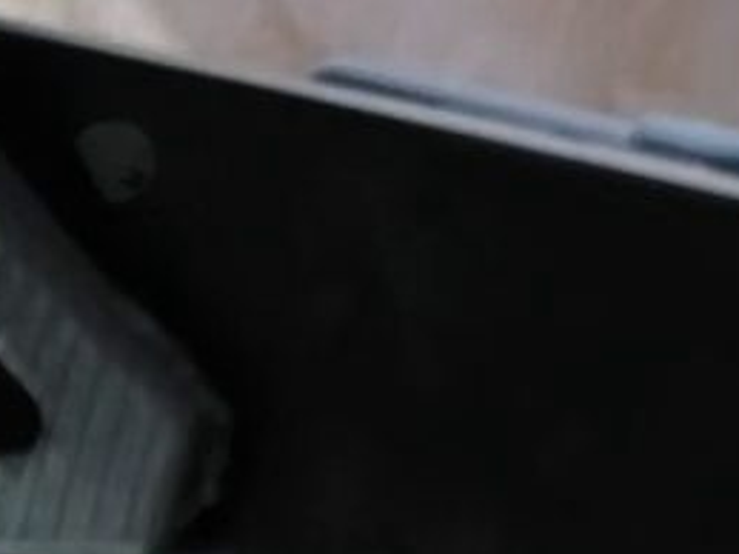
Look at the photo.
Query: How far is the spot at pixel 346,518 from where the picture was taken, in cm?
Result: Around 12 cm.
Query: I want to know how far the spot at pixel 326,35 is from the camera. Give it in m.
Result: Around 0.22 m.
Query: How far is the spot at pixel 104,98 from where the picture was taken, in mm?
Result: Around 142 mm.
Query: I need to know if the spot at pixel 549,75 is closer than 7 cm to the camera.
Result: Nope.
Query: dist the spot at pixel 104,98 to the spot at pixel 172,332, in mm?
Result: Around 25 mm.
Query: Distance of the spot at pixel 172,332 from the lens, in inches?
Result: Around 5 in.
